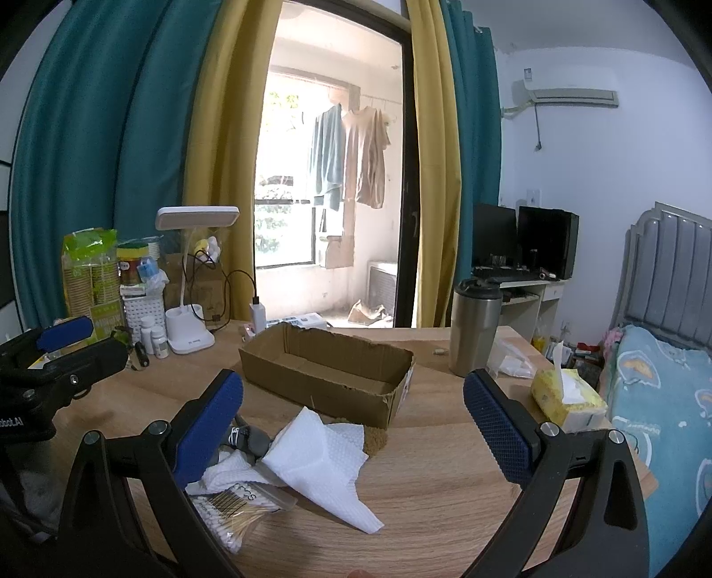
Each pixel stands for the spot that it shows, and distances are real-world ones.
distance from the spot at column 280, row 216 to the spot at column 382, row 389 is roughly 2.27 m
Judging by eye, the spot at column 421, row 276 is 1.10 m from the camera.
The camera is separated from the spot at column 280, row 216 by 2.41 m.
